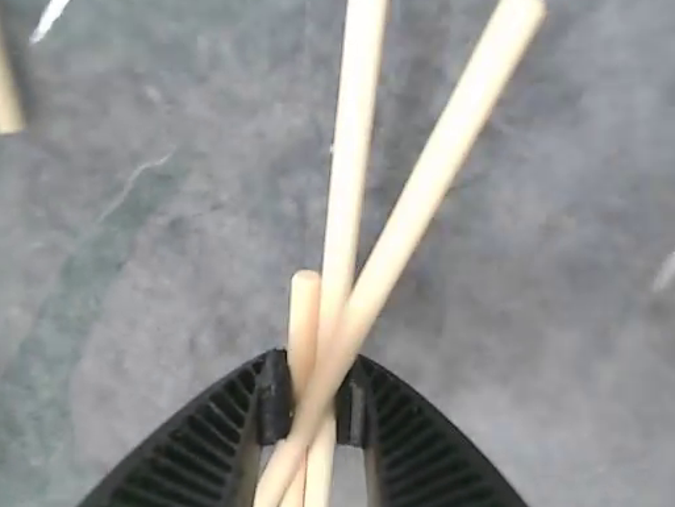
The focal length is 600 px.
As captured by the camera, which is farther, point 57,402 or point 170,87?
point 57,402

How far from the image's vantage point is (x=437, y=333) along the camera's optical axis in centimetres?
14.0

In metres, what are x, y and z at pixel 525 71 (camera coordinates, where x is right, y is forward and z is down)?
(0.035, 0.112, -0.034)

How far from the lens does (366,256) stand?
130 millimetres

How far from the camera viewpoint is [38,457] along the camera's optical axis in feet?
0.526

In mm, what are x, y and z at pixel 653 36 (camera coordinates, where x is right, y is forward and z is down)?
(57, 109, -39)

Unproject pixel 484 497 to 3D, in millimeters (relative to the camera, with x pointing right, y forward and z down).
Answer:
(22, 87, 36)

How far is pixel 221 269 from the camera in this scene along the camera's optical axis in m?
0.132

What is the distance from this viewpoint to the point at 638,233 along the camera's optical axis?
0.127 m

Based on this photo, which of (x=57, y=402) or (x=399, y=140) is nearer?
(x=399, y=140)

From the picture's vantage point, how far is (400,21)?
0.354ft

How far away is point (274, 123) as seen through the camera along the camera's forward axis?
11.7 centimetres

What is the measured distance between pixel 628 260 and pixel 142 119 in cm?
10.5

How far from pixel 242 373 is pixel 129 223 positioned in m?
0.041

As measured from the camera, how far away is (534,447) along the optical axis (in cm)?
15.6

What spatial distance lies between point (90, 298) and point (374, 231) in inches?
2.64

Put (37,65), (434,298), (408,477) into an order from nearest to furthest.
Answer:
(408,477) → (37,65) → (434,298)

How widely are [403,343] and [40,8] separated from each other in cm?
10.0

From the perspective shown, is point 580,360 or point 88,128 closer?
point 88,128

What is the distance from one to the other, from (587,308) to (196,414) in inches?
3.50

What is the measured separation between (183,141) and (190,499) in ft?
0.221

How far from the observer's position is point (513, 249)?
0.129m

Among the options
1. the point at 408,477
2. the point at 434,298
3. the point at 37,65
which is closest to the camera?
the point at 408,477
